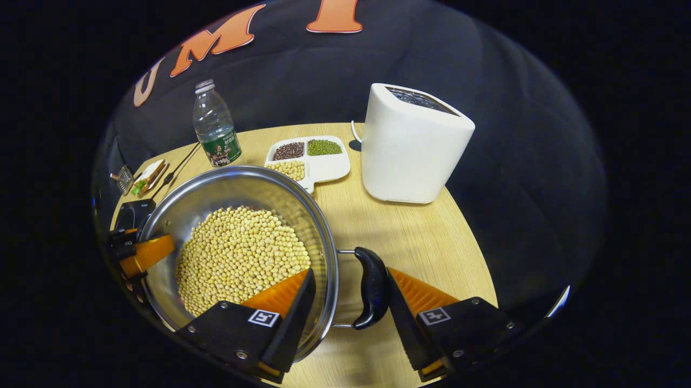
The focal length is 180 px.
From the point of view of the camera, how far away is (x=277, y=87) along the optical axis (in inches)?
14.67

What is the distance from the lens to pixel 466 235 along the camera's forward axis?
22.2 cm

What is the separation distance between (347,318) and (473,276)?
0.18m

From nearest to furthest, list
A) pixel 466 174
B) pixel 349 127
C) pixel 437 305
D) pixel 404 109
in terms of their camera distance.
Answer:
1. pixel 437 305
2. pixel 404 109
3. pixel 349 127
4. pixel 466 174

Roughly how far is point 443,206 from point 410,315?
240 mm

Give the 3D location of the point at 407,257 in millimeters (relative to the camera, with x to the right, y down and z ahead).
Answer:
(83, 65, 202)

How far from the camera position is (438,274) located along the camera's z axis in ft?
0.60

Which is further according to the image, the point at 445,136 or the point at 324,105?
the point at 324,105

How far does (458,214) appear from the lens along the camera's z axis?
24.9cm

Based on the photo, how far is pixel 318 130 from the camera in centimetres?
41.8

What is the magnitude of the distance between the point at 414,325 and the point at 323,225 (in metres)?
0.10

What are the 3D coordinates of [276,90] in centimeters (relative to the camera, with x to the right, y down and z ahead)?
(-18.7, -39.9, 38.0)

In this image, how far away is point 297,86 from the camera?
0.38m

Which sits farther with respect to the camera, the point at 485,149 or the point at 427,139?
the point at 485,149

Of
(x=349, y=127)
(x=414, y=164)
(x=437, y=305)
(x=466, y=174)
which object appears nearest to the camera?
(x=437, y=305)

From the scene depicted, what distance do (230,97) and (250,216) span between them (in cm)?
48.4

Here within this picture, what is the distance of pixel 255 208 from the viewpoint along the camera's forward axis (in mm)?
222

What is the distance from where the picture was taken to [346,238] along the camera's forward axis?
0.22 meters

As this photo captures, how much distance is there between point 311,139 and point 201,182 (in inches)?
10.03

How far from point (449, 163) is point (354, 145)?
0.23m

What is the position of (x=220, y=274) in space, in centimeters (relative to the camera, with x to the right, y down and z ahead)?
(-14.6, 8.8, 16.5)

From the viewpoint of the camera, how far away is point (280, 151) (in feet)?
1.09

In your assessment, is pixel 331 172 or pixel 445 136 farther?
pixel 331 172
